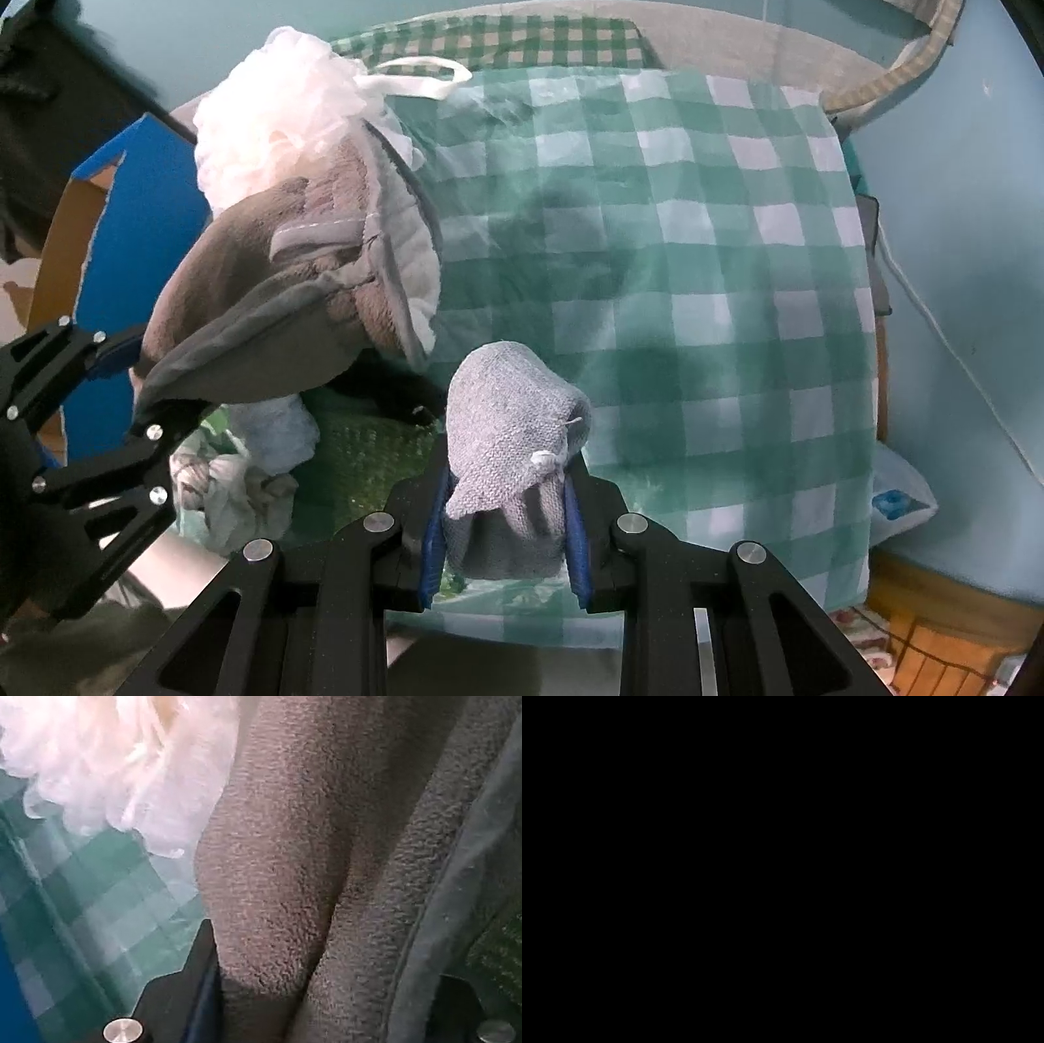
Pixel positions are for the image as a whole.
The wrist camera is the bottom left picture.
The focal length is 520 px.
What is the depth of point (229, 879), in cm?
10.1
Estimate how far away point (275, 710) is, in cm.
10.9
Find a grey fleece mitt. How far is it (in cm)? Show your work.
Pixel: (393, 780)
Edge pixels: (223, 791), (506, 914)
Size in the image = sqrt((506 - 223)^2 + (914 - 791)^2) = 309 px
True size: about 6.3 cm
Distance = focal length * true size / size in the image = 520 * 6.3 / 309 = 10.6 cm
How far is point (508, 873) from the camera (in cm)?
9.3
